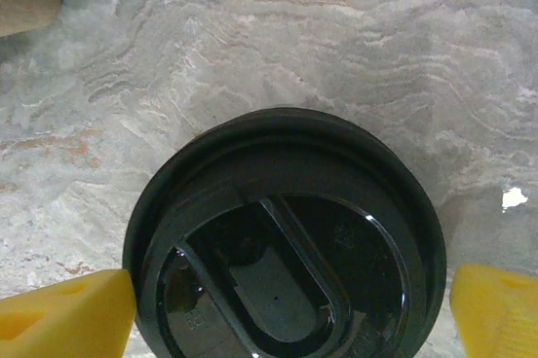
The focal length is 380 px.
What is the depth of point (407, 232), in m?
0.095
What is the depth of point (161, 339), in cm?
10.2
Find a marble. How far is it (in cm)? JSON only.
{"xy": [436, 26], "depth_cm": 10.4}
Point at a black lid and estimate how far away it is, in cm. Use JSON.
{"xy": [284, 252], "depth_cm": 9.3}
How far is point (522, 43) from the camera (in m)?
0.100
